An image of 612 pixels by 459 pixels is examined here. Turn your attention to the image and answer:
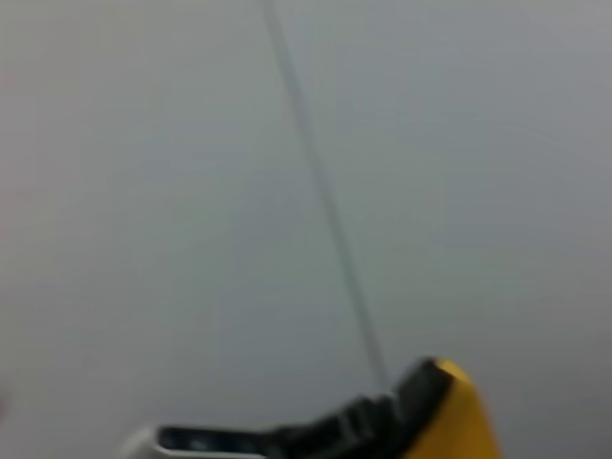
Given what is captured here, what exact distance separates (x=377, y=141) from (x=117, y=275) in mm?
283

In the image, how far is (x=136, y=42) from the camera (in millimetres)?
853

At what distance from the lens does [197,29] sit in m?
0.862

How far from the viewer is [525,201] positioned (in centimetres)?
86.9

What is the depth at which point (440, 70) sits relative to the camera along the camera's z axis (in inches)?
34.67

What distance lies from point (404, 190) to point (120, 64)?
0.299 meters

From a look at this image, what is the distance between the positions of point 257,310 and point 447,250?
0.198 metres

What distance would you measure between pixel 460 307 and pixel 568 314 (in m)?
0.112

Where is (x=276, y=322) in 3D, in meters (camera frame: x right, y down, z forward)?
(-0.029, 0.090, 0.833)

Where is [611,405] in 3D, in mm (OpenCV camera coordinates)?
(305, 176, 845)

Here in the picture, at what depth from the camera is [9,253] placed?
81.5 centimetres

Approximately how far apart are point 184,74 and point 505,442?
18.75 inches

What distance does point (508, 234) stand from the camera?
0.864 m

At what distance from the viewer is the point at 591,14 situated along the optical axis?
90.1 centimetres

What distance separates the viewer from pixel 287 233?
846mm

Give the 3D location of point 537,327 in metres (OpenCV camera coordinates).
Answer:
(0.232, 0.098, 0.852)

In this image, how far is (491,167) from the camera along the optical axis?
2.859ft

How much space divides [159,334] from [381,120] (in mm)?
303
